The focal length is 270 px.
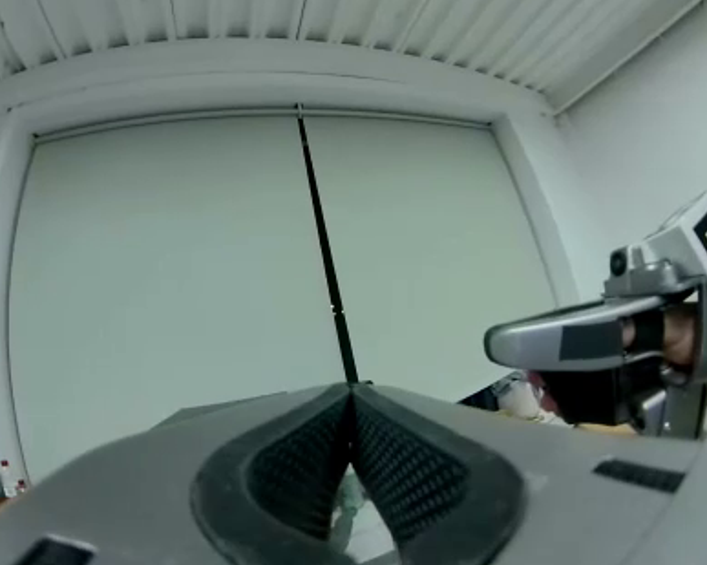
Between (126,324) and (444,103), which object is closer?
(126,324)

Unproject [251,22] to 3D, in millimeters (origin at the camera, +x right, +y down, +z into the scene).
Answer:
(-612, -1527, 1157)

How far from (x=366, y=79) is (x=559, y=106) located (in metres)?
2.33

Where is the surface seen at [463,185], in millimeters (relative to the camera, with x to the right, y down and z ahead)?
(837, -721, 1924)

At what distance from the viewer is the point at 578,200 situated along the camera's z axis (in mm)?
2141

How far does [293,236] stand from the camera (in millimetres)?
1455

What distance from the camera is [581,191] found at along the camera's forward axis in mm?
2218

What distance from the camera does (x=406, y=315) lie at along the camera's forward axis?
156.5 cm

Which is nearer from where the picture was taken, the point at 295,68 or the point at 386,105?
the point at 295,68

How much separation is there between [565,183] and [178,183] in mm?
3099

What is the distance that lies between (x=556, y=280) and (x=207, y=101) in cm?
287.1

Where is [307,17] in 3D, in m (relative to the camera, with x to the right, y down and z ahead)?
(-0.274, -1.596, 1.214)

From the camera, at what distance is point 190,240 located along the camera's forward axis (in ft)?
4.17

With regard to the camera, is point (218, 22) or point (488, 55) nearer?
point (218, 22)

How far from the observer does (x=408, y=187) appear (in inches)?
68.75

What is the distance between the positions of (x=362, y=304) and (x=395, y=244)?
427mm

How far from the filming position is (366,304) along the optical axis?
1502mm

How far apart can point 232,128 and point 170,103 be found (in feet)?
1.40

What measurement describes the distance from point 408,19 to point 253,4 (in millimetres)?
1026

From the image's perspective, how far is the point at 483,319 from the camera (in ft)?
5.69

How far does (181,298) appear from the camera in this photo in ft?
3.98
